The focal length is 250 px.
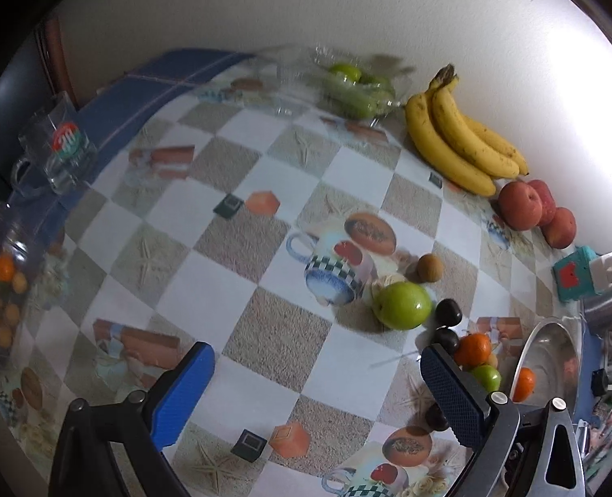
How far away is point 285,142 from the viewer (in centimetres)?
25.9

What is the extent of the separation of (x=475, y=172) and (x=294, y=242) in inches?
9.98

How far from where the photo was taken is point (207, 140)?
249 mm

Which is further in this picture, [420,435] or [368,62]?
[368,62]

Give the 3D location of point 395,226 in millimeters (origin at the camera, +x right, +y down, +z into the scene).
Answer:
(88, -22, 235)

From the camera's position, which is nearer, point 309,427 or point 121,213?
point 309,427

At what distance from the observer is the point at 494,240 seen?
0.25m

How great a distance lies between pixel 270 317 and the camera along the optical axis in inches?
7.24

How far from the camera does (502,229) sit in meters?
0.27

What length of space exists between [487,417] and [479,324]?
0.20 m

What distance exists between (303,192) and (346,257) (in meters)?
0.08

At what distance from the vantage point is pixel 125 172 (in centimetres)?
22.3

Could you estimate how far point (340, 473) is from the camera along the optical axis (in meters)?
0.13

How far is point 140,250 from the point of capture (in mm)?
190

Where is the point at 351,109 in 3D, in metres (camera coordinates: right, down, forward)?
(0.057, -0.185, 0.288)

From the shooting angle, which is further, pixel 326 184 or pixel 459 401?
pixel 326 184

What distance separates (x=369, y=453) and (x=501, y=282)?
0.794 ft
